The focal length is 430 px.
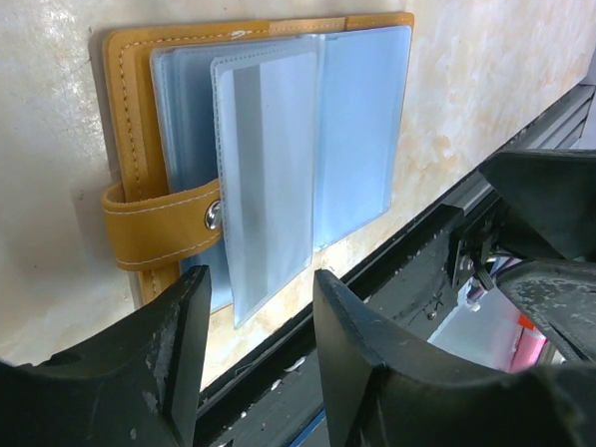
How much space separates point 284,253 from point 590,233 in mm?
122

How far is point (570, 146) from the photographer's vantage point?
62.6 cm

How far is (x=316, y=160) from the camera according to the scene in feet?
0.59

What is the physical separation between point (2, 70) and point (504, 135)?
1.274 feet

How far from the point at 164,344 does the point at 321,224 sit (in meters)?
0.13

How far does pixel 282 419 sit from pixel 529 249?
0.27 m

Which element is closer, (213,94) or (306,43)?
(213,94)

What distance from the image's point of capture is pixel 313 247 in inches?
7.89

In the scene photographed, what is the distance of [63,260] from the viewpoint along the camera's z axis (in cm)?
11.9

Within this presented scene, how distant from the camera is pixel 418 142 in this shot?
0.27 metres

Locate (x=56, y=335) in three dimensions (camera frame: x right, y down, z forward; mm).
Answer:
(-74, 34, 125)

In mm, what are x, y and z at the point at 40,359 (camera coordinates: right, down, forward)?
(-78, 41, 123)

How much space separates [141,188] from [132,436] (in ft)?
0.27

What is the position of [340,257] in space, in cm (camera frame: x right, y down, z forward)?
(2.3, 1.9, 24.3)

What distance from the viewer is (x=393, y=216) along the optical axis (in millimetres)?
277

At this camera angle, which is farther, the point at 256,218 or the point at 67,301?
the point at 256,218

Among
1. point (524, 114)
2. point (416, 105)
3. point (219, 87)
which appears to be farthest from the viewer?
point (524, 114)

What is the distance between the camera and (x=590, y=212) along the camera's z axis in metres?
0.17

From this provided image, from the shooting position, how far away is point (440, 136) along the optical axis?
0.29 m

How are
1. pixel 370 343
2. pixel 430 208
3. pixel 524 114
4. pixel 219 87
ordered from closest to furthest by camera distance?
pixel 370 343
pixel 219 87
pixel 430 208
pixel 524 114

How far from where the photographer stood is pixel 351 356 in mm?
80

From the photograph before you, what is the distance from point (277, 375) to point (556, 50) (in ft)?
1.31
